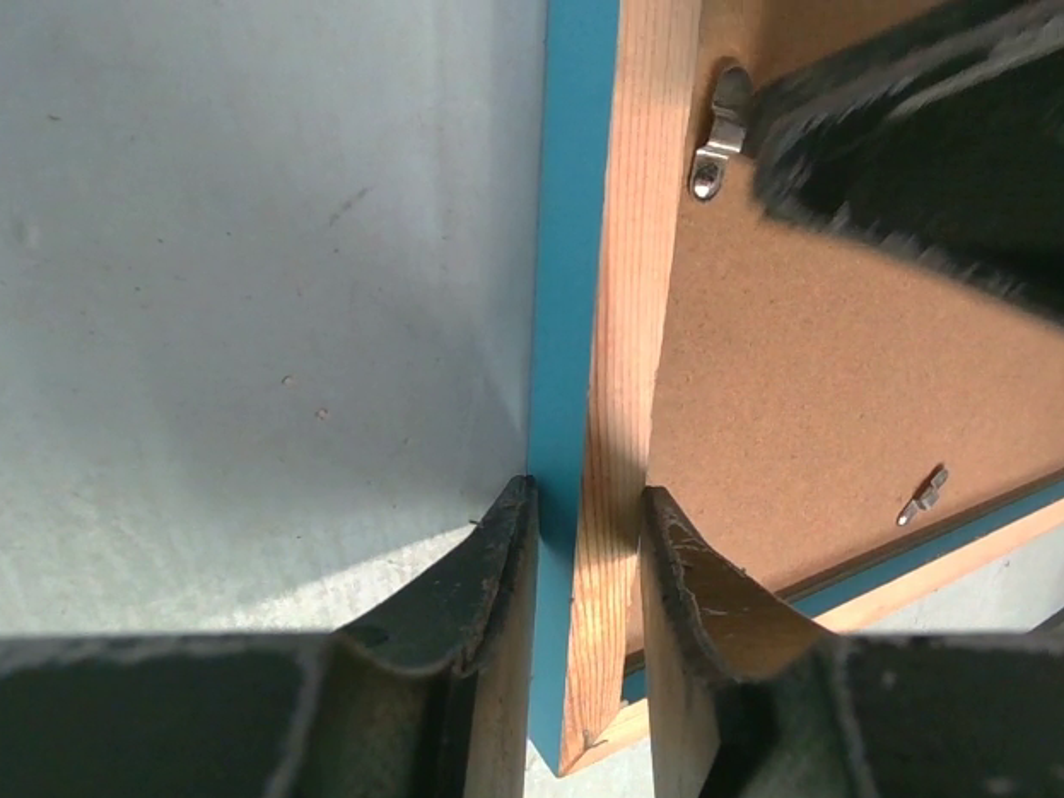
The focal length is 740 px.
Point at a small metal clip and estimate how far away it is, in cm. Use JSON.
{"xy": [721, 149], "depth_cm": 13.4}
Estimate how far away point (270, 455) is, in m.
0.118
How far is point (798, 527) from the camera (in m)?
0.203
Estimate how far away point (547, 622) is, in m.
0.079
